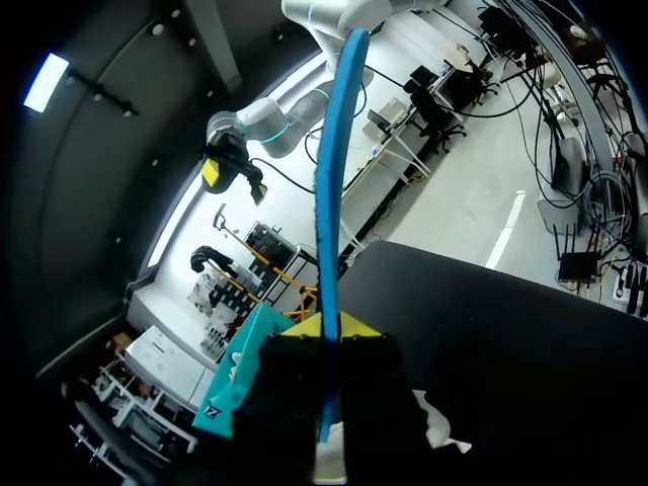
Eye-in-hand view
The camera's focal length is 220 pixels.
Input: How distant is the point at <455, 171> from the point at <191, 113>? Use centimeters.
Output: 373.0 cm
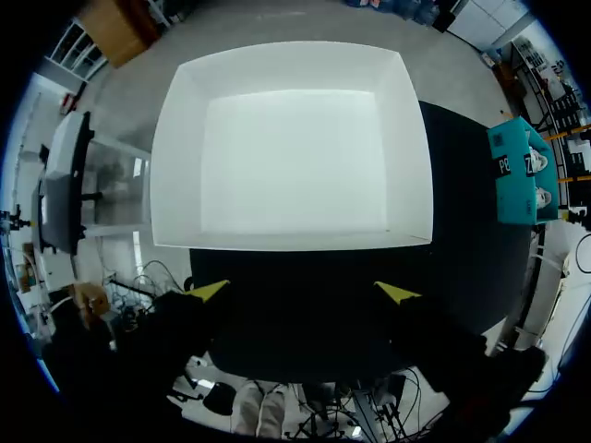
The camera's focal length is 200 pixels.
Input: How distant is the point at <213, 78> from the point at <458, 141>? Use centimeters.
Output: 58.2 cm
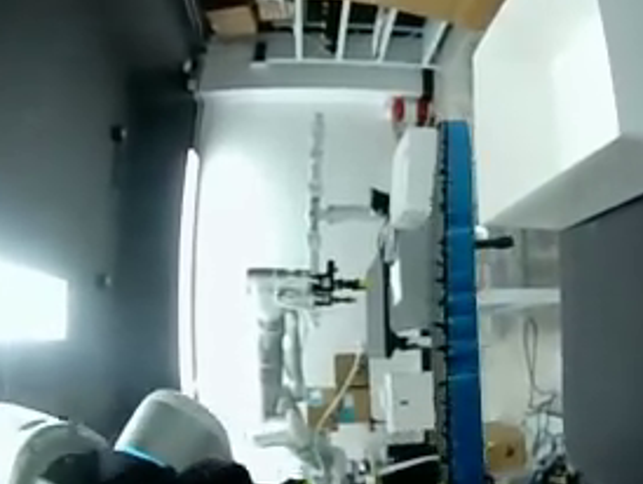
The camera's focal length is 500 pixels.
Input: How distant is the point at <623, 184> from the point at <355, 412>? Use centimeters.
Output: 405.4 cm
